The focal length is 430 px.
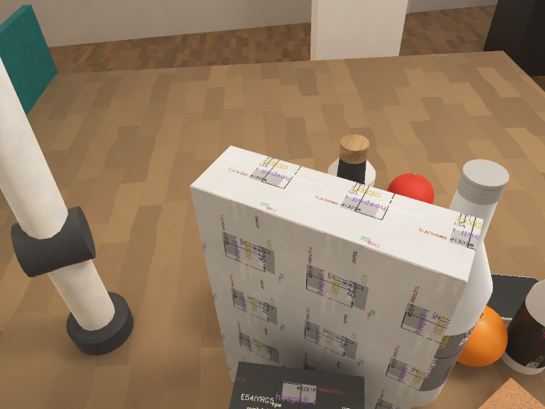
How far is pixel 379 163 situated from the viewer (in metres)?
0.801

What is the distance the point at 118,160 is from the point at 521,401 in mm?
736

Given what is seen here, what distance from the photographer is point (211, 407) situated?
486 millimetres

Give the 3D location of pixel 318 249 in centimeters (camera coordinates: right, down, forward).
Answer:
(2.9, 2.9, 27.9)

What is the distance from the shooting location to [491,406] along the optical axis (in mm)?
448

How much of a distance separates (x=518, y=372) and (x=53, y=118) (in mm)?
975

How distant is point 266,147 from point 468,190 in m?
0.574

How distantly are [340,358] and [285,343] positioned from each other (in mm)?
52

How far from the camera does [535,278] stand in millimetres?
602

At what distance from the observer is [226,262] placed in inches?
13.52

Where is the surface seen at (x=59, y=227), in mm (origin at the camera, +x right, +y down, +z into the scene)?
(-208, 23, 421)

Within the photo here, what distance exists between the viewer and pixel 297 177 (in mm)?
305

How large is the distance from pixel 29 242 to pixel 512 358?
53.6 centimetres

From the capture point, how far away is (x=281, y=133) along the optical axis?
2.904 ft

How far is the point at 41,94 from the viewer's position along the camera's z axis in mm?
1041

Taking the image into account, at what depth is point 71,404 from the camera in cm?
49.3

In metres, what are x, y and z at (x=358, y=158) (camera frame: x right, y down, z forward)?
(0.090, -0.048, 0.451)
